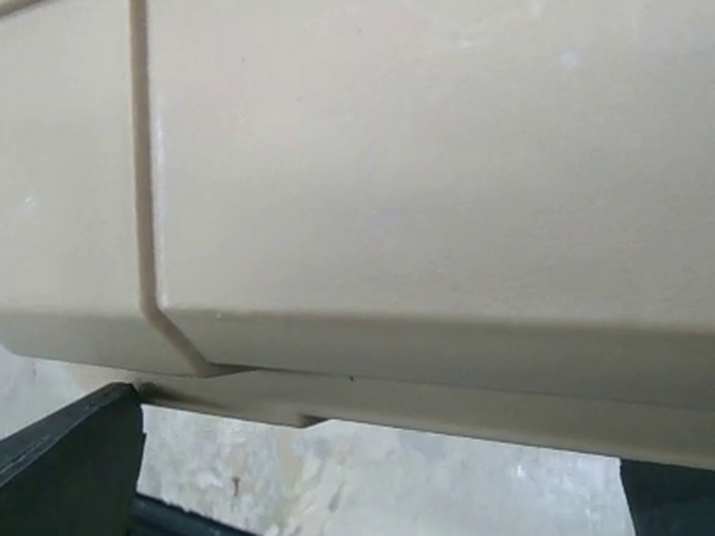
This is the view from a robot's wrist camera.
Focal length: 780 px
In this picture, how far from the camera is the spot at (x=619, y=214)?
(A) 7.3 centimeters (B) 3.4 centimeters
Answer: (A)
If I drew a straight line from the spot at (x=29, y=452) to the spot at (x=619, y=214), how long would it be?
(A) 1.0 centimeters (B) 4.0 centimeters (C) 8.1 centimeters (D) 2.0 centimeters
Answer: (C)
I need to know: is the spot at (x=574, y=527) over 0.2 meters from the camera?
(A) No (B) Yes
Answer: (B)
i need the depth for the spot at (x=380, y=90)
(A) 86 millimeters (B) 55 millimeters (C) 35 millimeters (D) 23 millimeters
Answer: (A)
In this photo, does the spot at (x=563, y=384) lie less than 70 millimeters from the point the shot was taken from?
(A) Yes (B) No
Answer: (B)
